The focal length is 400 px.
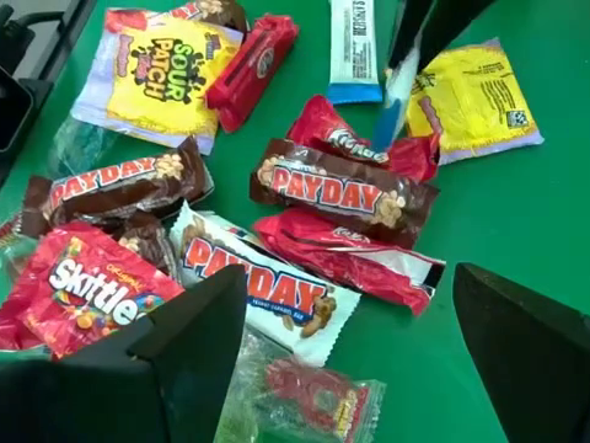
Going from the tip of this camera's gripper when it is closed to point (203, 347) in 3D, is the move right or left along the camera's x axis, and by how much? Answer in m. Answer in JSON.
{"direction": "left", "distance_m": 0.032}

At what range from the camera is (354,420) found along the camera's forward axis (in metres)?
0.18

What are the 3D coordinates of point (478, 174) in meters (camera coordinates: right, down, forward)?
(0.104, -0.027, 0.221)

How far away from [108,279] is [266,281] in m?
0.07

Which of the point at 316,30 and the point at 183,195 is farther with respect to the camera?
the point at 316,30

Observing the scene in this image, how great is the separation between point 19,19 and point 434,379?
31.3 cm

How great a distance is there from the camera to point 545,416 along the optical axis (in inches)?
2.79

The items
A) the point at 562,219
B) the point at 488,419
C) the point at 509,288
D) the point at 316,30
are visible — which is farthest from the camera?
the point at 316,30

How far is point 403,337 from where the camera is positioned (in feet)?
0.63

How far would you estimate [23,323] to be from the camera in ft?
0.59

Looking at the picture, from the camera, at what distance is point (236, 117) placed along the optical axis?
0.24 metres

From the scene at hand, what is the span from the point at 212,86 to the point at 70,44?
5.11 inches

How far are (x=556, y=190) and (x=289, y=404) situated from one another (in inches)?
7.12

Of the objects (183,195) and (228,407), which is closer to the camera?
(228,407)

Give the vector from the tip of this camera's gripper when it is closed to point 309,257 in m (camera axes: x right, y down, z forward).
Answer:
(-0.008, -0.001, 0.082)

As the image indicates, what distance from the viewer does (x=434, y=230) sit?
0.21 meters

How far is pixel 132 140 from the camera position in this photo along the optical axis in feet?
0.79

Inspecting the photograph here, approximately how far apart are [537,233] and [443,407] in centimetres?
10.3

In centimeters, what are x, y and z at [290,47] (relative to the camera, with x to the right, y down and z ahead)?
(-0.3, -11.3, 26.0)

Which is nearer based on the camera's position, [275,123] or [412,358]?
[412,358]

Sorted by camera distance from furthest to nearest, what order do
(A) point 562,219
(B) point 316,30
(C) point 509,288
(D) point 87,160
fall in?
(B) point 316,30 > (D) point 87,160 > (A) point 562,219 > (C) point 509,288

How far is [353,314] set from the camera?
198mm

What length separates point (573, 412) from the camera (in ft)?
0.21

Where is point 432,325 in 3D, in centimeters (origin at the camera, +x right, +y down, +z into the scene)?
(6.7, 5.1, 19.3)

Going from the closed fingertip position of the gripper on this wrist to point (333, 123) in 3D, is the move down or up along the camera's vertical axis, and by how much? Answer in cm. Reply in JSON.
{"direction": "up", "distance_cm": 7.0}

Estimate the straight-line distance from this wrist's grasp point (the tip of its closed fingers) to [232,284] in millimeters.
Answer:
34

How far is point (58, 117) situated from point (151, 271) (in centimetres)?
13.8
